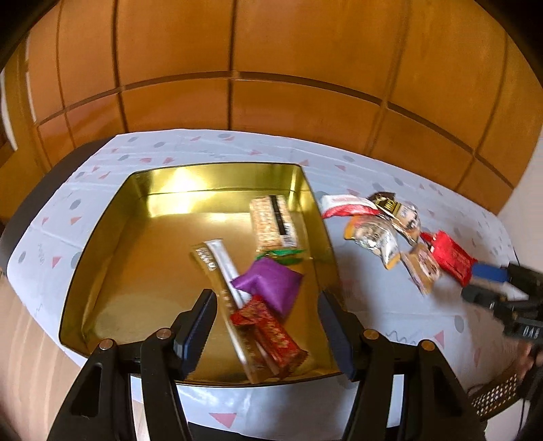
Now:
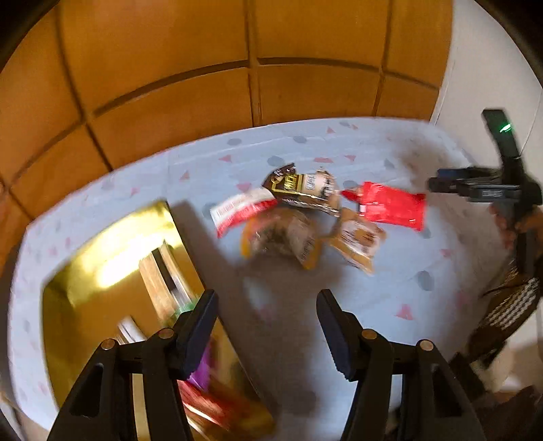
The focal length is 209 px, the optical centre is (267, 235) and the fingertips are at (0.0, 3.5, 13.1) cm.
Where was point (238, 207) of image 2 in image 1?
[350, 203]
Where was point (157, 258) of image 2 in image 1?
[273, 203]
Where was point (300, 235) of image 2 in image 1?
[389, 243]
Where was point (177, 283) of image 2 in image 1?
[287, 230]
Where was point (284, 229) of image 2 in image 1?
[382, 232]
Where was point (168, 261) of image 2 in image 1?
[284, 210]
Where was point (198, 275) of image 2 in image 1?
[306, 232]
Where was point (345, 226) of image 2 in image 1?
[420, 252]
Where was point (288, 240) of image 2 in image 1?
[382, 241]
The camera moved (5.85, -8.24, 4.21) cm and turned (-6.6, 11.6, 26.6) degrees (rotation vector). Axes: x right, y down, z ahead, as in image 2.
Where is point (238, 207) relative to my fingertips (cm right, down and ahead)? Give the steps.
Match in image 1: (350, 203)
Lens distortion: too large to triangulate
Depth ≈ 25.6 cm
Right of the camera = (x - centre x) * depth / focal length = (238 - 267) * 25.6 / 209 = -3.6 cm
Down from the camera = (y - centre y) * depth / focal length = (207 - 235) * 25.6 / 209 = -3.4 cm
Offset = (right, down, depth) - fingertips = (-3.6, -3.4, 25.6) - (0.0, 3.5, 13.1) = (-3.6, -6.9, 12.5) cm
Would the fingertips close on that exact spot? no
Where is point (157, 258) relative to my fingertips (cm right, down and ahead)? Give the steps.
Match in image 1: (273, 203)
Lens distortion: large, but it has little effect on this depth
Without the rotation = (273, 203) rotated by (6.6, -11.6, -26.6) degrees = (210, 188)
Disparity in y = 188 - 258 = -70 px
Pixels from centre = 188 - 235 = -47 px
Depth = (focal length * move down - pixels from centre * move ahead) / disparity = (209 * (-8.24) - (-47) * 4.21) / (-70) = (-1722.16 - (-197.87)) / (-70) = -1524.29 / (-70) = 21.8 cm
Right of the camera ≈ -12.9 cm
Down from the camera ≈ 2.7 cm
Offset = (right, down, depth) - fingertips = (-12.9, 2.7, 21.8) - (0.0, 3.5, 13.1) = (-12.9, -0.8, 8.7) cm
Would the fingertips close on that exact spot? no
